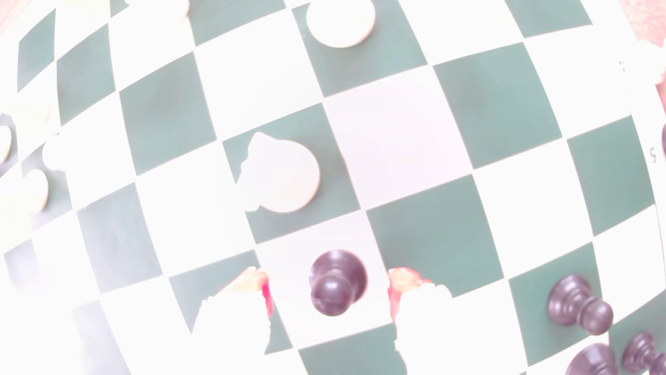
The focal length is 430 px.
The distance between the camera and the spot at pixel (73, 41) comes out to 14cm.
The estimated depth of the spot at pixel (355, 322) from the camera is 13cm.
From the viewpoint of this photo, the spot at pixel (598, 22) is 13cm away.
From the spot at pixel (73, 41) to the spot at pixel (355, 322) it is 17cm.
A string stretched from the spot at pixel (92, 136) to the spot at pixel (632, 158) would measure 21cm.
